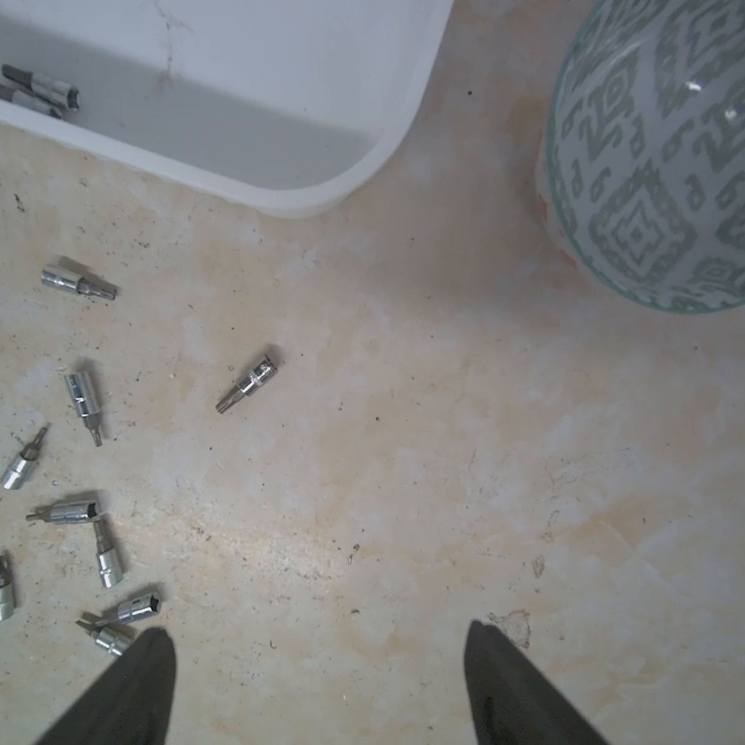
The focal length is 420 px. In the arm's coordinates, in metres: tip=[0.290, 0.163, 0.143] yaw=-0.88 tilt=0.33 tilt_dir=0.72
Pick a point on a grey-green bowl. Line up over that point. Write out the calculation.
Grey-green bowl: pixel (714, 160)
Going straight down, the gripper lands at: (327, 458)
Gap right in the image ≈ 0.171 m
Gap up in the image ≈ 0.135 m
Image right, in the arm's axes = (cos(yaw), sin(yaw)) = (cos(-0.88), sin(-0.88)) = (0.637, -0.771)
Image up, in the arm's axes = (-sin(yaw), cos(yaw)) = (0.771, 0.637)
Move = gap right × image right + gap up × image up = 0.171 × (0.637, -0.771) + 0.135 × (0.771, 0.637) = (0.213, -0.046) m
Target = tip + move = (0.290, 0.163) + (0.213, -0.046) = (0.503, 0.117) m
Distance to move = √(0.213² + (-0.046)²) = 0.218 m
Lined up already (within 0.02 m)? 0.218 ≥ 0.02, so no
